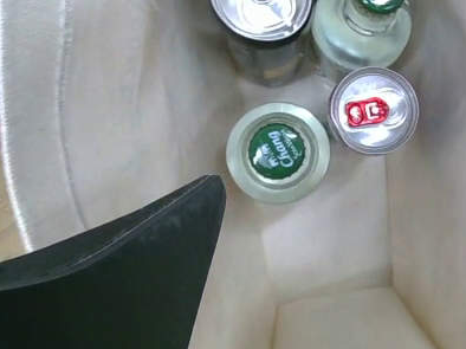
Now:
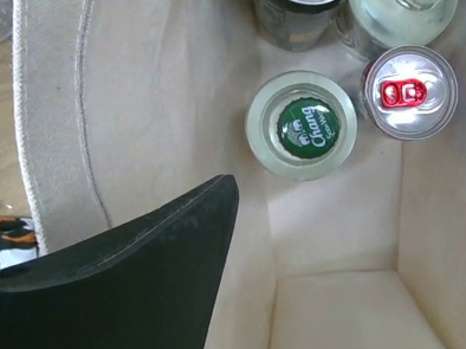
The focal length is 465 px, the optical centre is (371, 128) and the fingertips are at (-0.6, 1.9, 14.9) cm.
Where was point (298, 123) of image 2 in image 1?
[266, 147]
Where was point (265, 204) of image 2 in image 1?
[259, 233]
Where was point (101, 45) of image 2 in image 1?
[79, 92]
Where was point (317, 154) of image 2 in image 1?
[287, 174]
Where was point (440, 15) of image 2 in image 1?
[394, 38]
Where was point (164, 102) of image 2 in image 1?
[146, 140]
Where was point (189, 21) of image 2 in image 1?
[166, 67]
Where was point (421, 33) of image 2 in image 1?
[379, 56]
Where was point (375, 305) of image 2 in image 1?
[369, 319]
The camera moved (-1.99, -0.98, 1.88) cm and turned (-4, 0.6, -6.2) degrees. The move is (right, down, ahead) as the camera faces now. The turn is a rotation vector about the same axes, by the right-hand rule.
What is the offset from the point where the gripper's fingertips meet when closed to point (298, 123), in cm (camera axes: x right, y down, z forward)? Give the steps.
Match in image 1: (266, 147)
Lens distortion: small
Without the rotation = (266, 147) rotated by (4, -0.6, 6.2) degrees = (261, 103)
Parallax in x = 261 - 298 = -37 px
Pixels from centre = 261 - 371 = -110 px
Depth = (focal length × move right - pixels from centre × move ahead) / parallax = (465 × (-1.99) - (-110) × 1.88) / (-37) = (-925.35 - (-206.8)) / (-37) = -718.55 / (-37) = 19.4 cm
Right of the camera = (x - centre x) × depth / focal length = (298 - 371) × 19.4 / 465 = -3.0 cm
Down from the camera = (y - centre y) × depth / focal length = (123 - 128) × 19.4 / 465 = -0.2 cm
Offset = (right, down, depth) - fingertips = (-3.0, -0.2, 19.4) - (-0.6, 1.9, 14.9) = (-2.4, -2.1, 4.5) cm
Would the fingertips close on that exact spot? no
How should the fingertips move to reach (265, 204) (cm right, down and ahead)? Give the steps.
Match in image 1: (259, 233)
Lens distortion: small
Without the rotation = (259, 233) rotated by (4, -0.6, 6.2) degrees = (246, 187)
Parallax in x = 246 - 265 = -19 px
Pixels from centre = 246 - 371 = -125 px
Depth = (focal length × move right - pixels from centre × move ahead) / parallax = (465 × (-1.99) - (-125) × 1.88) / (-19) = (-925.35 - (-235)) / (-19) = -690.35 / (-19) = 36.3 cm
Right of the camera = (x - centre x) × depth / focal length = (265 - 371) × 36.3 / 465 = -8.3 cm
Down from the camera = (y - centre y) × depth / focal length = (204 - 128) × 36.3 / 465 = 5.9 cm
Offset = (right, down, depth) - fingertips = (-8.3, 5.9, 36.3) - (-0.6, 1.9, 14.9) = (-7.7, 4.0, 21.4) cm
Would the fingertips close on that exact spot? no
